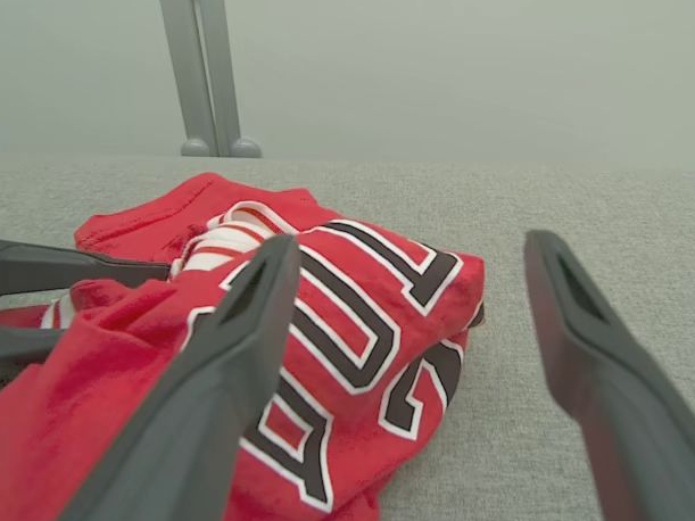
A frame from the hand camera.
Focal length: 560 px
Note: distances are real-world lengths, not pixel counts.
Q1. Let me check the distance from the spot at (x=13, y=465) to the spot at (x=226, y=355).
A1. ~0.12 m

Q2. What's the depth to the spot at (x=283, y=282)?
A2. ~0.10 m

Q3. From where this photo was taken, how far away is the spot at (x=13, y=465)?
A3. ~0.16 m

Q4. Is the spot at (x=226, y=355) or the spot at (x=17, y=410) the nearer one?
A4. the spot at (x=226, y=355)

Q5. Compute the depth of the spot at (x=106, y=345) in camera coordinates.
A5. ~0.19 m

